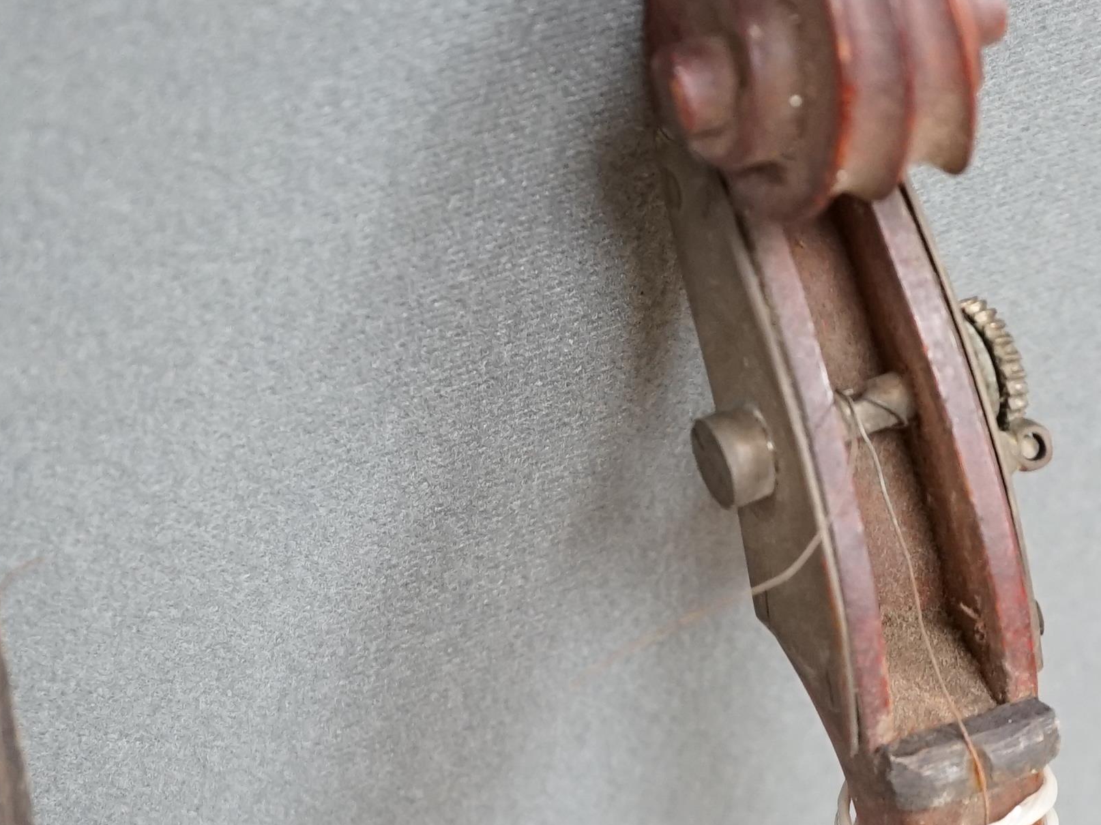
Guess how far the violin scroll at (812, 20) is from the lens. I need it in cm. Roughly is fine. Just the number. 51
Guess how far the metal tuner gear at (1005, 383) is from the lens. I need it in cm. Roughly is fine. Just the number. 57
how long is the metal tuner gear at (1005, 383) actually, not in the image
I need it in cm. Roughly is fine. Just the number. 3
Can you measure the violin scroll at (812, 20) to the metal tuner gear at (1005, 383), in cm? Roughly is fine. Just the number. 8
